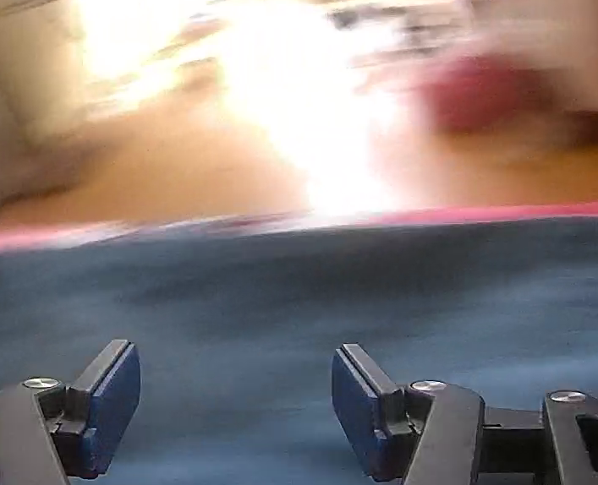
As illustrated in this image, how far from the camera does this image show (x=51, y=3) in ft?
5.886

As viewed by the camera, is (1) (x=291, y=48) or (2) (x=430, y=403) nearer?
(2) (x=430, y=403)

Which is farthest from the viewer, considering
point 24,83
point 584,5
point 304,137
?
point 24,83

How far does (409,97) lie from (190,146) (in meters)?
0.527

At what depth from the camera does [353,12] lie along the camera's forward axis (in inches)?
71.42

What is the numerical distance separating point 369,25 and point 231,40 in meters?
0.441

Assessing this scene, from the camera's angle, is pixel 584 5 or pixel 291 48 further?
pixel 291 48

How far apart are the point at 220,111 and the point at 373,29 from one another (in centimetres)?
56.7

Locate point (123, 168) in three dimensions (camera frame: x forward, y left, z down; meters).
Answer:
(1.447, 0.409, -0.173)

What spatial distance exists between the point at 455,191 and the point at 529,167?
6.26 inches

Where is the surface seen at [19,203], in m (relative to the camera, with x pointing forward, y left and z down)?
(1.438, 0.677, -0.092)

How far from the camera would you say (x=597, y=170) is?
3.594 feet

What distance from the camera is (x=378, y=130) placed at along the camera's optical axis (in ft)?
4.449

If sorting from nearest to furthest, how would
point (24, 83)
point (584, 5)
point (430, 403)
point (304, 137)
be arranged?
1. point (430, 403)
2. point (584, 5)
3. point (304, 137)
4. point (24, 83)

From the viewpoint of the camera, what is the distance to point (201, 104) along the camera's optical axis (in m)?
1.624

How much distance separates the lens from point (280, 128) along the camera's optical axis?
145.3cm

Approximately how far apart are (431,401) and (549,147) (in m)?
1.195

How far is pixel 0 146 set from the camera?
64.63 inches

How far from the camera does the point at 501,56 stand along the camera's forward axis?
1.272 metres

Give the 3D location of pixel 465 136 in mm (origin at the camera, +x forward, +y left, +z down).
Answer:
(1278, -348, -216)

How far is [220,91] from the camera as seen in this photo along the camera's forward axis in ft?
5.457

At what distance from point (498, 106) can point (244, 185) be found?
0.582 metres
